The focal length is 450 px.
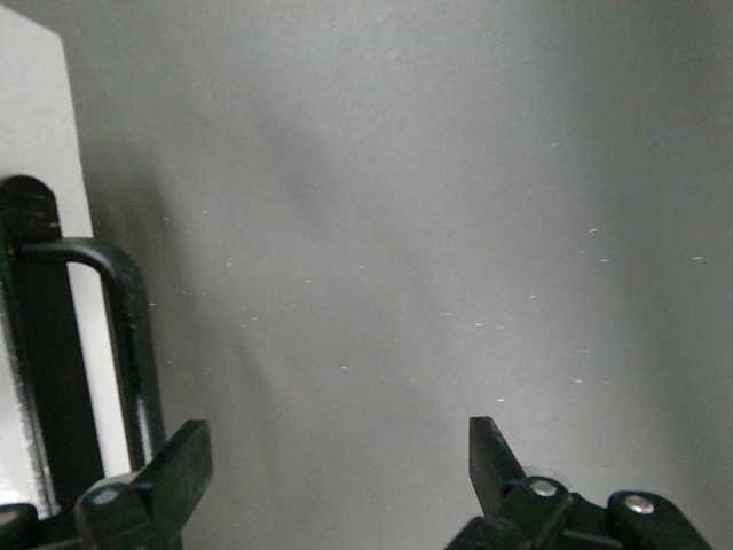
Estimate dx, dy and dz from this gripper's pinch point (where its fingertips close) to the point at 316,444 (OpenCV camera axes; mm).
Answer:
(-29, 60, 166)

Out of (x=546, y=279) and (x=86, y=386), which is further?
(x=546, y=279)

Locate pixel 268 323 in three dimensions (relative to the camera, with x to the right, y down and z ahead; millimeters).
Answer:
(-71, 30, 309)

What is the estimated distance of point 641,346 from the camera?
316mm

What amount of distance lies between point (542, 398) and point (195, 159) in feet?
0.960

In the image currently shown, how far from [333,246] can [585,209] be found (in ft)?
0.558

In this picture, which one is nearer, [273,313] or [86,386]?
[86,386]

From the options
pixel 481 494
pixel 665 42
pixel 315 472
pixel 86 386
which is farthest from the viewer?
pixel 315 472

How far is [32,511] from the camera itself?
0.100 meters

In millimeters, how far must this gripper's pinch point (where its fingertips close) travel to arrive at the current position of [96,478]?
101

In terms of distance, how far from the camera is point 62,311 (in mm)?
159

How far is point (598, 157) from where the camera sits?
11.31 inches

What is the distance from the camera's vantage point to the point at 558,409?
1.070 ft

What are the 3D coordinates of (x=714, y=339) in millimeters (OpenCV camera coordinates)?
(247, 43, 316)

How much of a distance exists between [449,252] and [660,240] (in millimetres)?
144

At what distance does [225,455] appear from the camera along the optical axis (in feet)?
1.086

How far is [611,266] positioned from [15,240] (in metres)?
0.323

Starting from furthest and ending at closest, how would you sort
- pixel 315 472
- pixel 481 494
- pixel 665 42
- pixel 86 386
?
pixel 315 472 > pixel 665 42 > pixel 86 386 > pixel 481 494

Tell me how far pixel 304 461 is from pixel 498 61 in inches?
12.09

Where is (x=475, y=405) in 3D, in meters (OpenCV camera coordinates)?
(0.078, 0.092, 0.325)

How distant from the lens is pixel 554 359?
0.318 meters

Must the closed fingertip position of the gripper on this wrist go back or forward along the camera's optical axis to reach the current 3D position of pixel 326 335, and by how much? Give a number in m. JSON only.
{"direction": "forward", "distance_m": 0.147}

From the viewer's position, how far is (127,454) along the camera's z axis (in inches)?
6.49

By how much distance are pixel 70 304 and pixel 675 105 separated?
34.9 centimetres

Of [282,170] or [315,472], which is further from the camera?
[315,472]

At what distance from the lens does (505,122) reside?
282 millimetres

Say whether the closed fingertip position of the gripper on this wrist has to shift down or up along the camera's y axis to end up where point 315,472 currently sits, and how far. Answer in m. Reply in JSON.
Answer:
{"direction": "down", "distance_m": 0.084}
